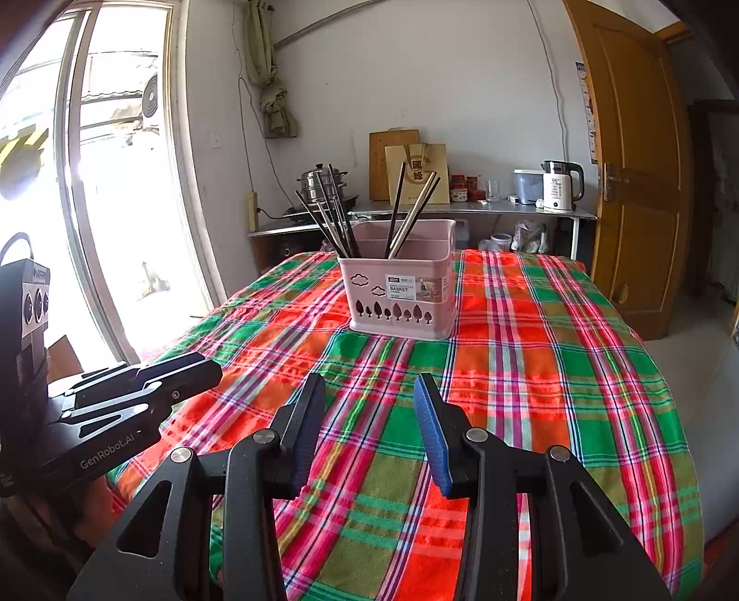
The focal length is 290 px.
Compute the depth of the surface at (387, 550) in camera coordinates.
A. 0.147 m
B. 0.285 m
A
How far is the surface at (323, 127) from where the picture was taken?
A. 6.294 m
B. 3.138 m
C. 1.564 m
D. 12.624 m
C
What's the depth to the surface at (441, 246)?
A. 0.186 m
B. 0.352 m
B
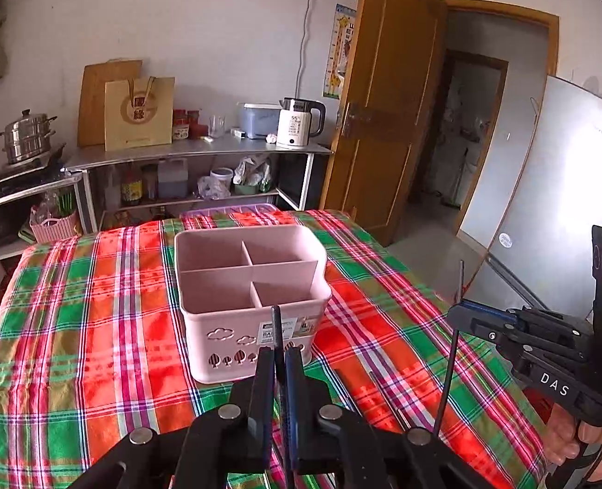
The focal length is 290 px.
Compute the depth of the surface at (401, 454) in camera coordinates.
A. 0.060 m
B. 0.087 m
A
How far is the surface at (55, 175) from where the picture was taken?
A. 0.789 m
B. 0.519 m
A
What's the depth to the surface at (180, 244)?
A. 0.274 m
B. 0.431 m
A
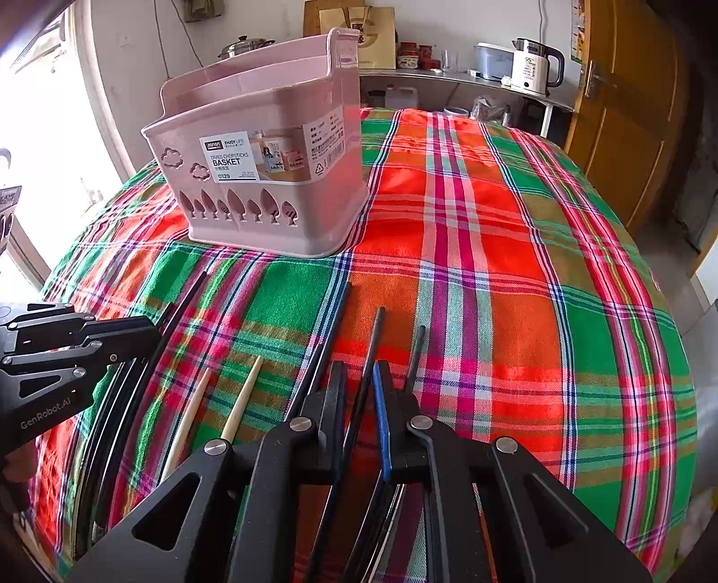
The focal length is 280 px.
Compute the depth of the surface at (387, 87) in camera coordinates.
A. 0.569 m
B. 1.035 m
B
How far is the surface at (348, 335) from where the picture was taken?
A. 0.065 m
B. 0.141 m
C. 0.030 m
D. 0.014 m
B
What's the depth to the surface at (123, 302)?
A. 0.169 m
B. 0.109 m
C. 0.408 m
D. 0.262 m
A
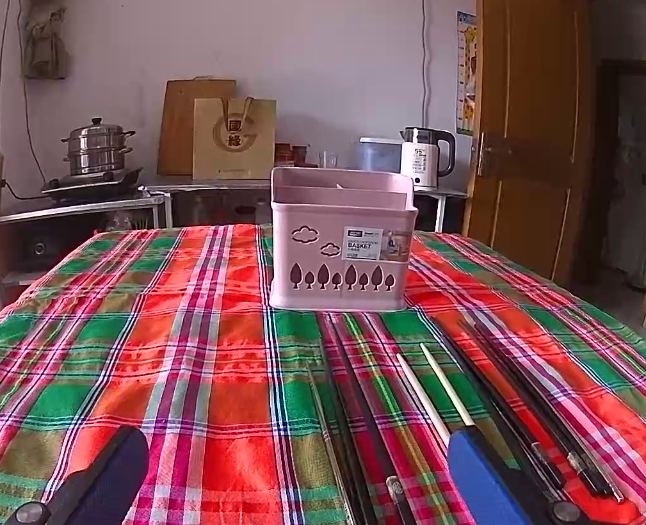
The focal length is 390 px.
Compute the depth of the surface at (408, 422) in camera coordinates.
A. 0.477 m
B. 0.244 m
B
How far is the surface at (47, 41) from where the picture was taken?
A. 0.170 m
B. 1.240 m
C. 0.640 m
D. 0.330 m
B
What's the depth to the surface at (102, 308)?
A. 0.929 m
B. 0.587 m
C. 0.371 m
C
